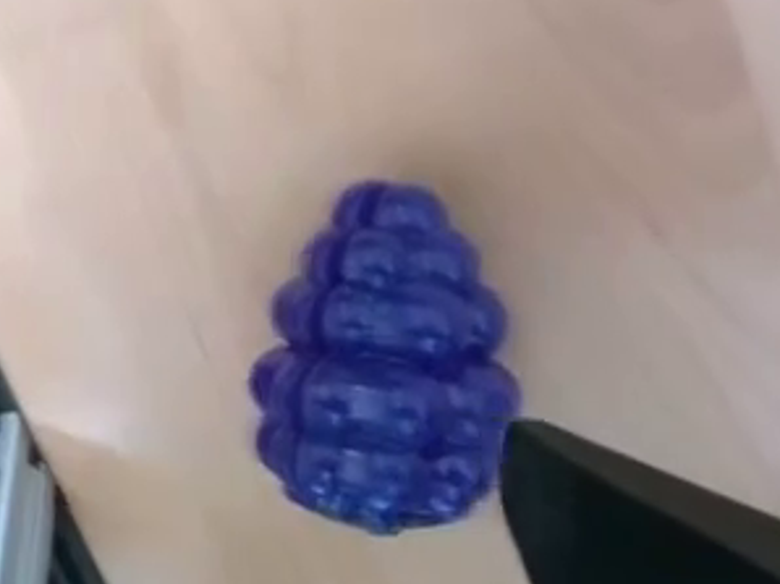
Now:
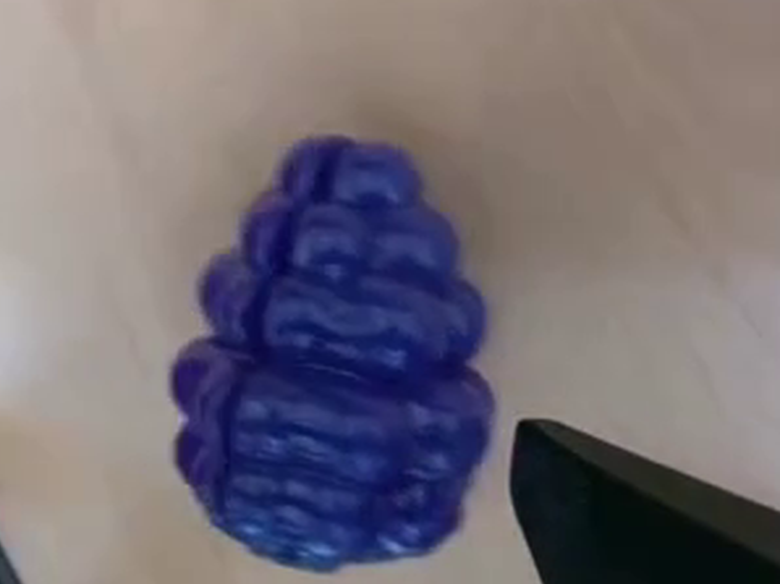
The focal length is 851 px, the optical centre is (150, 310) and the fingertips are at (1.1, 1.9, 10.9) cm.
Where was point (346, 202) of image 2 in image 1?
[386, 229]
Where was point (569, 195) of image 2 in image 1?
[566, 218]
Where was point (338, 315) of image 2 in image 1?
[382, 314]
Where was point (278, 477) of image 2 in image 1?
[338, 446]
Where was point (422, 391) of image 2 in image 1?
[455, 374]
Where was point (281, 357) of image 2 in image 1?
[337, 349]
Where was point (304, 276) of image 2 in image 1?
[354, 285]
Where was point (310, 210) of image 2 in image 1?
[356, 234]
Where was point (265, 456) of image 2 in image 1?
[327, 428]
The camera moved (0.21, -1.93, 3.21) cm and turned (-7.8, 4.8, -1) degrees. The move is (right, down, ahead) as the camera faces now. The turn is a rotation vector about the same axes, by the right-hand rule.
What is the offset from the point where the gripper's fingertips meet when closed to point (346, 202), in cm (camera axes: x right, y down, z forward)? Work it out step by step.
In image 1: (386, 229)
Lens distortion: small
With the camera's turn undone = (386, 229) rotated by (7.8, -4.8, 1) degrees = (317, 116)
Parallax in y = 116 − 202 = -86 px
Pixels from centre = 116 − 310 = -194 px
Depth = (focal length × move down − pixels from centre × move ahead) / parallax = (851 × (-1.93) − (-194) × 3.21) / (-86) = (-1642.43 − (-622.74)) / (-86) = -1019.69 / (-86) = 11.9 cm
Right of the camera = (x − centre x) × depth / focal length = (346 − 150) × 11.9 / 851 = 2.7 cm
Down from the camera = (y − centre y) × depth / focal length = (202 − 310) × 11.9 / 851 = -1.5 cm
Offset = (right, down, depth) − fingertips = (2.7, -1.5, 11.9) − (1.1, 1.9, 10.9) = (1.6, -3.4, 1.0) cm
Between the fingers? no
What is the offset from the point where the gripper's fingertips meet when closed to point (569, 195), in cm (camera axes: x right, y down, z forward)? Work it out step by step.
In image 1: (566, 218)
Lens distortion: small
With the camera's turn undone = (566, 218) rotated by (7.8, -4.8, 1) degrees = (492, 111)
Parallax in y = 111 − 195 = -84 px
Pixels from centre = 111 − 310 = -199 px
Depth = (focal length × move down − pixels from centre × move ahead) / parallax = (851 × (-1.93) − (-199) × 3.21) / (-84) = (-1642.43 − (-638.79)) / (-84) = -1003.64 / (-84) = 11.9 cm
Right of the camera = (x − centre x) × depth / focal length = (569 − 150) × 11.9 / 851 = 5.9 cm
Down from the camera = (y − centre y) × depth / focal length = (195 − 310) × 11.9 / 851 = -1.6 cm
Offset = (right, down, depth) − fingertips = (5.9, -1.6, 11.9) − (1.1, 1.9, 10.9) = (4.8, -3.5, 1.0) cm
Between the fingers? no
